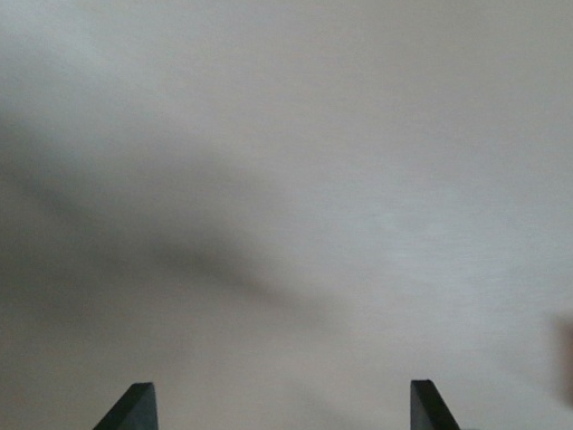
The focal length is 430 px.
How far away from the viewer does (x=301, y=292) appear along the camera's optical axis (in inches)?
10.72

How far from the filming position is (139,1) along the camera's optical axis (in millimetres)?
265

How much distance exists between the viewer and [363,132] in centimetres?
26.8

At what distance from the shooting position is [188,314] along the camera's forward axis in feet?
0.897

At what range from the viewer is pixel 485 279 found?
0.272 metres

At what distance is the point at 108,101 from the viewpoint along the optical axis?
268mm

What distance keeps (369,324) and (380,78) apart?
155mm

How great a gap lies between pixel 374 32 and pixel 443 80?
5.2cm

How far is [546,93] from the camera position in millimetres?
267

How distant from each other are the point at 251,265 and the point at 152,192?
7.5 centimetres

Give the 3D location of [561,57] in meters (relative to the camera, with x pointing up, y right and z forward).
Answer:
(0.101, 0.175, 0.266)

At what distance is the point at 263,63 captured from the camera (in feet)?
0.875

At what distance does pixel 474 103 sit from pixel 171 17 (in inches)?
7.60

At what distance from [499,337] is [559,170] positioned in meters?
0.116

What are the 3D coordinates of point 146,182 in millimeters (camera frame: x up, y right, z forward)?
(20, -85, 270)

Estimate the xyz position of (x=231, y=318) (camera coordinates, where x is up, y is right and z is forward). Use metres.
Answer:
(-0.066, -0.034, 0.273)

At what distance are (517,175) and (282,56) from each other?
0.167 meters

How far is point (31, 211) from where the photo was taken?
271 mm
